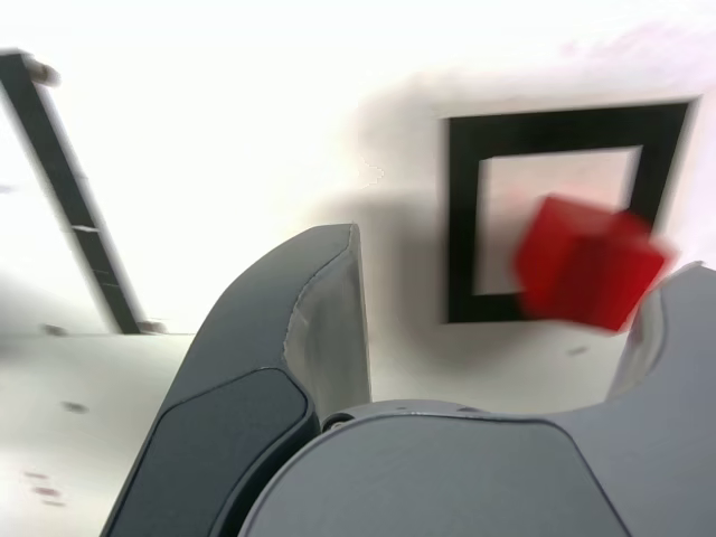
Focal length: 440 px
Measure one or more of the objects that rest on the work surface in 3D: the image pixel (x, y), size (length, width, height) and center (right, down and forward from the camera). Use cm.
- red cube: [578, 262]; [4.1, 4.0, 4.4]; [9.4, -0.3, 18.4] cm

